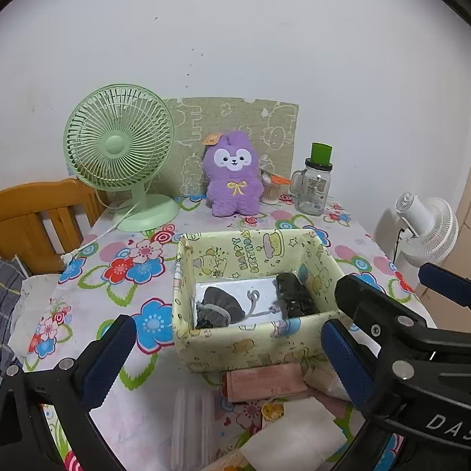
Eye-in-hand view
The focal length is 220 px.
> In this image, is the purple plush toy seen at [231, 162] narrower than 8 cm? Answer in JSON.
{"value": false}
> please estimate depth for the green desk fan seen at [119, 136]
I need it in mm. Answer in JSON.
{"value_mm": 311}
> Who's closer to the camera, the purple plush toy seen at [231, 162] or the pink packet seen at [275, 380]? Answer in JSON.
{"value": "pink packet"}
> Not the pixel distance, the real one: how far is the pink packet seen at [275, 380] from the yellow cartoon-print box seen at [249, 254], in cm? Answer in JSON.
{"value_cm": 17.7}
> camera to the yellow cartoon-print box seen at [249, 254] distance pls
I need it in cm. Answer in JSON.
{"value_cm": 32.1}
